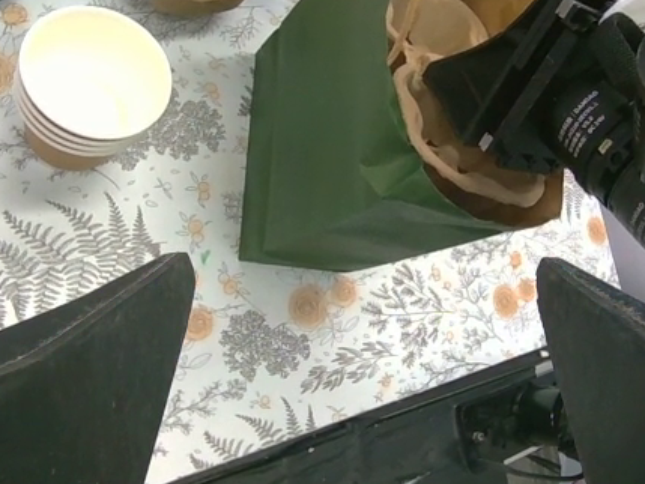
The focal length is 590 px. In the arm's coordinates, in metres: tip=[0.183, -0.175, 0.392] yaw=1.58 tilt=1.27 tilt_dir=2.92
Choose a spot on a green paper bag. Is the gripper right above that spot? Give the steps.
Green paper bag: at (342, 197)
Where the gripper would land: (78, 350)
Error right in the image ≈ 0.110 m
Error up in the image ≈ 0.091 m
Image right, in the arm's axes = (cos(yaw), sin(yaw)) = (cos(1.58), sin(1.58)) = (-0.009, 1.000)
Image up, in the arm's axes = (-sin(yaw), cos(yaw)) = (-1.000, -0.009)
Move = error right × image right + error up × image up = 0.110 × (-0.009, 1.000) + 0.091 × (-1.000, -0.009) = (-0.092, 0.109) m
New position = tip + move = (0.183, -0.175) + (-0.092, 0.109) = (0.091, -0.066) m
Length of the move = √((-0.092)² + 0.109²) = 0.143 m
Lined up (within 0.02 m)? 0.143 ≥ 0.02, so no
